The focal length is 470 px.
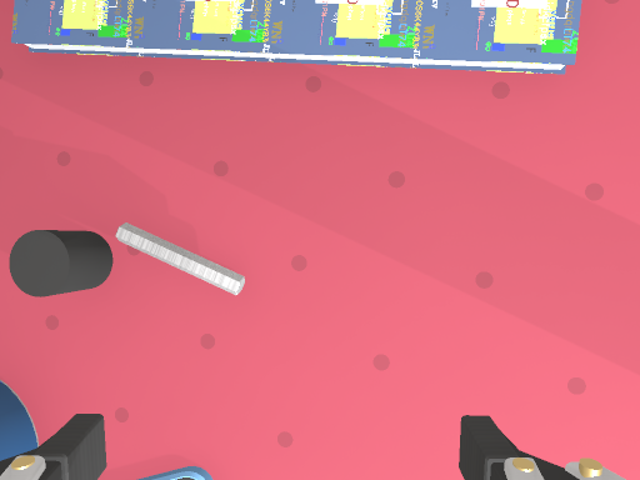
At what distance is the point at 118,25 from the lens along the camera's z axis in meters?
0.212

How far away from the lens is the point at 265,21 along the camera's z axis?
0.202 metres

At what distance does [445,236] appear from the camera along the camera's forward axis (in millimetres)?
202

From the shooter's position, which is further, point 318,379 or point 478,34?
point 318,379

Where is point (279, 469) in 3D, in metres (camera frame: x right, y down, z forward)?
(-0.018, 0.104, 0.214)

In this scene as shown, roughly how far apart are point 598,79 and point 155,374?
0.233 m

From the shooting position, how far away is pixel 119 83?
0.225 m

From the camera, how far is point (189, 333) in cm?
22.0

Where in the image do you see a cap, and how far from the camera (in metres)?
[59,261], 0.196 metres

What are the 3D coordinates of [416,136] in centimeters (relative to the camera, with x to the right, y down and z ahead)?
(4.2, -4.5, 20.4)

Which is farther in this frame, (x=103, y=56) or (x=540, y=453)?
(x=103, y=56)

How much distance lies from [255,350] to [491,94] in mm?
153

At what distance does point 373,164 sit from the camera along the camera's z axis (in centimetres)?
20.7

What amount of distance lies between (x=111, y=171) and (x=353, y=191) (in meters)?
0.116

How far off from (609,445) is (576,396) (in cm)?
2.3

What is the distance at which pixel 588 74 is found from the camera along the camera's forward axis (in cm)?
19.3

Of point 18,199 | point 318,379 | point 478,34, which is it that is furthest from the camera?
point 18,199

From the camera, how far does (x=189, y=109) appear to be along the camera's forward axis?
0.720ft
